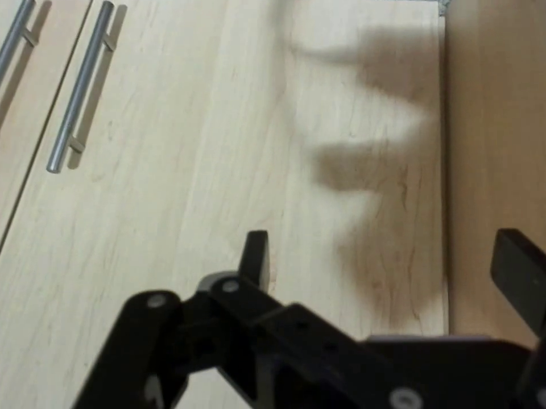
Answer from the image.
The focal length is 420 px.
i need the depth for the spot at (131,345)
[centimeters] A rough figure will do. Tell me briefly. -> From the lens, the spot at (131,345) is about 9 cm away.
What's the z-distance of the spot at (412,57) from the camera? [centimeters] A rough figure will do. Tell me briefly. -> The estimated depth of the spot at (412,57) from the camera is 44 cm.
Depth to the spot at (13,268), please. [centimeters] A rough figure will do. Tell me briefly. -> In camera coordinates, the spot at (13,268) has a depth of 40 cm.
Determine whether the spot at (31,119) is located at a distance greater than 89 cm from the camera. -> no
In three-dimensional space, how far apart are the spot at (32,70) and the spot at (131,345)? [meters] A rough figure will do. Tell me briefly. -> Going straight from the spot at (32,70) to the spot at (131,345) covers 0.49 m.
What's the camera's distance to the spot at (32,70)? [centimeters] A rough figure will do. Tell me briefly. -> The range from the camera to the spot at (32,70) is 48 cm.
